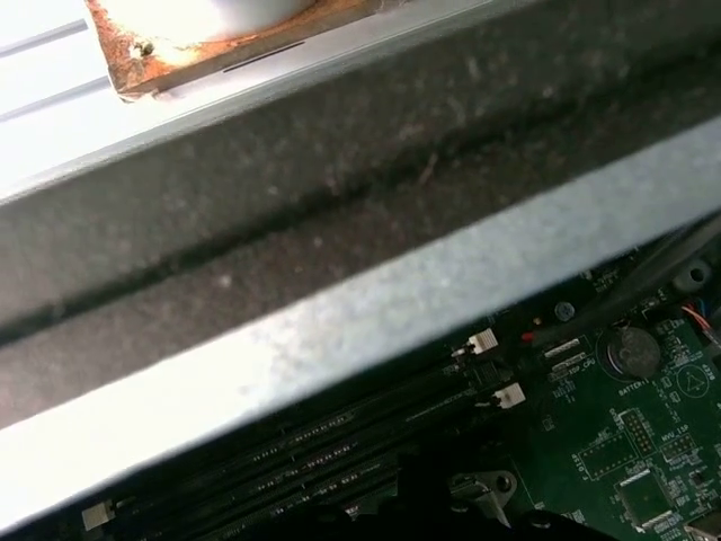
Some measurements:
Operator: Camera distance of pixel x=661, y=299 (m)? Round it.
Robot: It's about 0.18m away.
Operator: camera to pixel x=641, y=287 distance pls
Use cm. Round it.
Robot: Somewhere near 11cm.
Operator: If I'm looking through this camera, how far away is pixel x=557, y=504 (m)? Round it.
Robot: Its depth is about 0.16m.
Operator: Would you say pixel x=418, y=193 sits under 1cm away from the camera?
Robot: No.
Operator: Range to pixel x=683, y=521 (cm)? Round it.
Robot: The depth is 16cm.
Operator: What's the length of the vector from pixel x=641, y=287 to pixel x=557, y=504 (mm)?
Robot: Looks like 93mm.
